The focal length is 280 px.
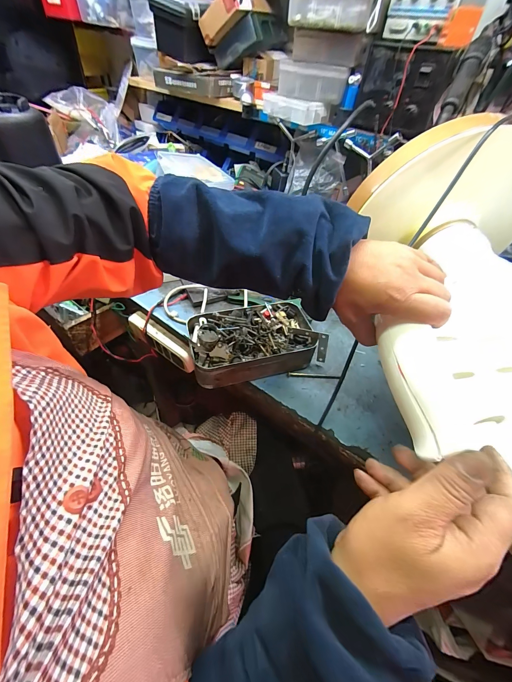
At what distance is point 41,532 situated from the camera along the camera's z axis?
154 millimetres

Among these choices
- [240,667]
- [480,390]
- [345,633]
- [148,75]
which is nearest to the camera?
[345,633]

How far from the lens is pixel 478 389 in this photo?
10.33 inches

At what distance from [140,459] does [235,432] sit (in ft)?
1.179

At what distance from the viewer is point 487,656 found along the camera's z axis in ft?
1.681

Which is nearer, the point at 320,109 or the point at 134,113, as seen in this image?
the point at 320,109

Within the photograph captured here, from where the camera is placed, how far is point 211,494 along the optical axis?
0.341 metres

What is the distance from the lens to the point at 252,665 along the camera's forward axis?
196mm

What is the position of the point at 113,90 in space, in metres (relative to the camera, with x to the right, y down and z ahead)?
(-0.643, -1.133, 1.268)

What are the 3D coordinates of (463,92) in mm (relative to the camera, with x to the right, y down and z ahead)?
(353, -424, 489)

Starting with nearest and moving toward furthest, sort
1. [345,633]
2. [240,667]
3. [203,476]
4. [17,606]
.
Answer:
1. [17,606]
2. [345,633]
3. [240,667]
4. [203,476]

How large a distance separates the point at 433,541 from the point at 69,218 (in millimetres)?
355

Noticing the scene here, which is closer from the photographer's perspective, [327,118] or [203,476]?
[203,476]

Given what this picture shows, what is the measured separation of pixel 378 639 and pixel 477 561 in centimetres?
7.5

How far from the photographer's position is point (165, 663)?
188 millimetres

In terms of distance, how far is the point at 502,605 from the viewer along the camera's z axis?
52.4 cm

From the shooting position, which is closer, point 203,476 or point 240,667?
point 240,667

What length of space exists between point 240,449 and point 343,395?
254mm

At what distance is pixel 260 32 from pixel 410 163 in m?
0.721

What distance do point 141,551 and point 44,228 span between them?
10.56 inches

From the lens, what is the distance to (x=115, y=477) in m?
0.224

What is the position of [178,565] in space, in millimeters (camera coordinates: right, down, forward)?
(-68, 196, 243)

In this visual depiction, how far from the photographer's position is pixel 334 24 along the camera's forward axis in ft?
1.848
